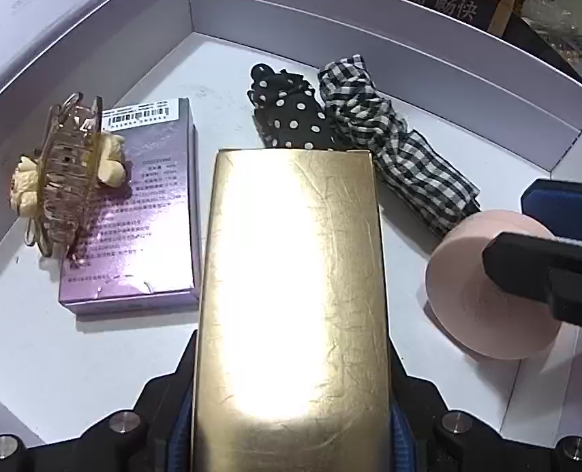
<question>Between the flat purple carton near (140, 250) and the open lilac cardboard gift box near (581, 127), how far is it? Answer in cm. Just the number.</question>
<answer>19.7</answer>
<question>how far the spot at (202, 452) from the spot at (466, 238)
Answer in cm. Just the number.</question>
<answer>8.9</answer>
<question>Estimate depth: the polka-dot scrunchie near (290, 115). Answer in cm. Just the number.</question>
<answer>15.9</answer>
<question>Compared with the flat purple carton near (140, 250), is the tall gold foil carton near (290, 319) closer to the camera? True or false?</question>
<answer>True</answer>
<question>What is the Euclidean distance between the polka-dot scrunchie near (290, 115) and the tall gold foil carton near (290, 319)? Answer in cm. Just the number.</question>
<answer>9.3</answer>
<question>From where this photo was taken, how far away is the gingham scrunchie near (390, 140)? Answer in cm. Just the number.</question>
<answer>14.8</answer>
